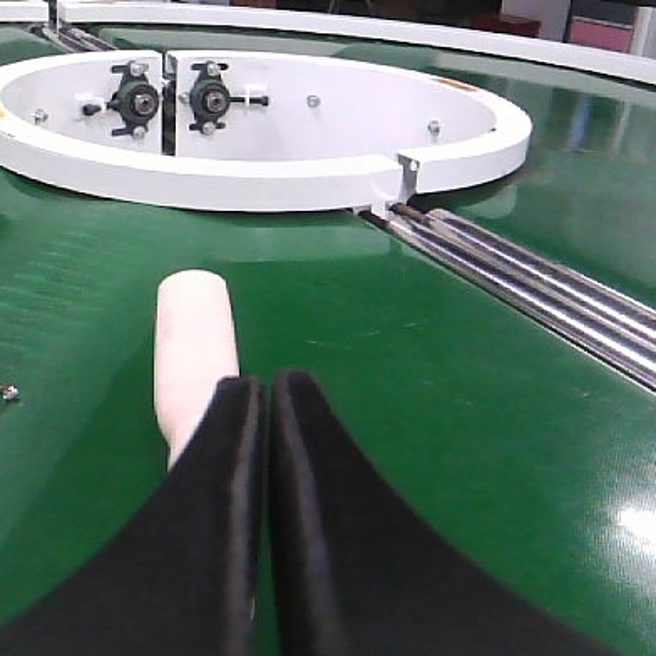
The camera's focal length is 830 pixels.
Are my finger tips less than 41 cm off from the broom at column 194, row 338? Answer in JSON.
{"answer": true}
